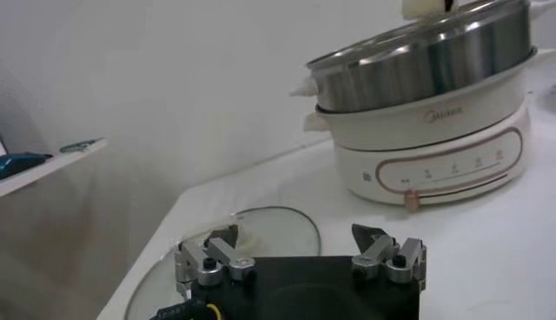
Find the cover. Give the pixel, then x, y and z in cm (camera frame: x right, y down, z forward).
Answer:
(269,230), at (-1.8, 10.8, 45.6)

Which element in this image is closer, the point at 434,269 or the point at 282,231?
the point at 434,269

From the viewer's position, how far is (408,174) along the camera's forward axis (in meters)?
0.358

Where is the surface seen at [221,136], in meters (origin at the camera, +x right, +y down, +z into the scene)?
(-0.159, -0.070, 0.774)

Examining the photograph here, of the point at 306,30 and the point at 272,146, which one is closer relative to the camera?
the point at 306,30

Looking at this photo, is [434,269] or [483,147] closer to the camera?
[434,269]

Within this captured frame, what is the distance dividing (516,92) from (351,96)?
0.602 feet

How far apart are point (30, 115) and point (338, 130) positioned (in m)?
0.814

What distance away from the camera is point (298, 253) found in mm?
382

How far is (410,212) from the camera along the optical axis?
1.245 ft

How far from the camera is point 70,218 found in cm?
84.3

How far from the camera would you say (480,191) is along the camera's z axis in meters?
0.348

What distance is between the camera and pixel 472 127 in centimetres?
32.1

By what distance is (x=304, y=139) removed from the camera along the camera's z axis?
0.782 metres

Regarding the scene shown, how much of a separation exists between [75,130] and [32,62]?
0.600 feet

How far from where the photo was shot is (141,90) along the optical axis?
0.729 metres

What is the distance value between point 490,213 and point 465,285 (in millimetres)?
115

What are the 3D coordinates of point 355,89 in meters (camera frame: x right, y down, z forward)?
(0.094, -0.092, 0.356)
